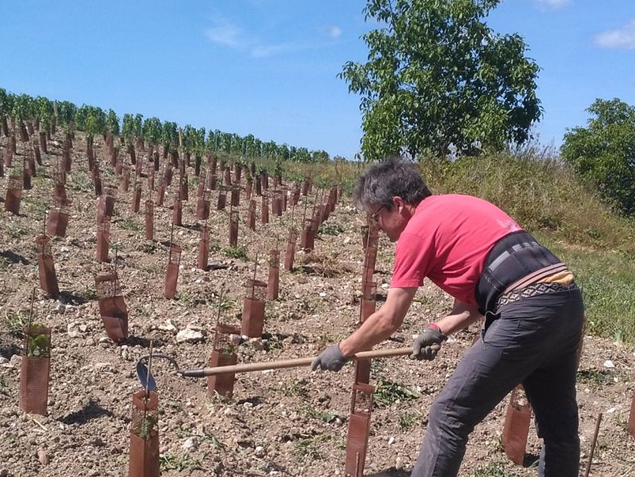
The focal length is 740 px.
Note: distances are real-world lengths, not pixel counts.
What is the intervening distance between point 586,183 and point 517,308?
1374 cm

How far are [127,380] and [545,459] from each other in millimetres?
2264

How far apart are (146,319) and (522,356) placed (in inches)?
125

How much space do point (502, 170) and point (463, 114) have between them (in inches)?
89.6

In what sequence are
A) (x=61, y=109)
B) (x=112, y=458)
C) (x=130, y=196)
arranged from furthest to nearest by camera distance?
(x=61, y=109)
(x=130, y=196)
(x=112, y=458)

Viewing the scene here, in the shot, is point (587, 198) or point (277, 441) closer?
point (277, 441)

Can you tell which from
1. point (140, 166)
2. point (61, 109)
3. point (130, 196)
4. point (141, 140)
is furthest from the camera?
point (61, 109)

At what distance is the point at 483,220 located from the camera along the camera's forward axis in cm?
269

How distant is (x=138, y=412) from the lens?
2834mm

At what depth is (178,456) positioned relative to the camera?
10.8 feet

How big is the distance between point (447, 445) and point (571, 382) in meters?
0.58

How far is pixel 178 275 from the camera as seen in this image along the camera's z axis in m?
5.99

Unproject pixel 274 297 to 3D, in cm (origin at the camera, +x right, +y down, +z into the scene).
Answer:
(-35, 48, 603)

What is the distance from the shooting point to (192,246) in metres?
7.66

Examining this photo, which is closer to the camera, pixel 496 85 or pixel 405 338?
pixel 405 338

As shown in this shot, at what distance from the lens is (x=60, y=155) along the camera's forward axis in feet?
41.7

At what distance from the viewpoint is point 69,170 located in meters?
10.8

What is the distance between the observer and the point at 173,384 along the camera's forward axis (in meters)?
4.10

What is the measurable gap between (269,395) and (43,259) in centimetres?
200

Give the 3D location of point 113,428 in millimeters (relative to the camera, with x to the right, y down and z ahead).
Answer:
(-978, 909, 3482)

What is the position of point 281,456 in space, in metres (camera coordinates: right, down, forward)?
(-0.17, 1.05, 3.51)

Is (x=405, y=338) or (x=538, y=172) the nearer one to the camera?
(x=405, y=338)

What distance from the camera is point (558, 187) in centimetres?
1277
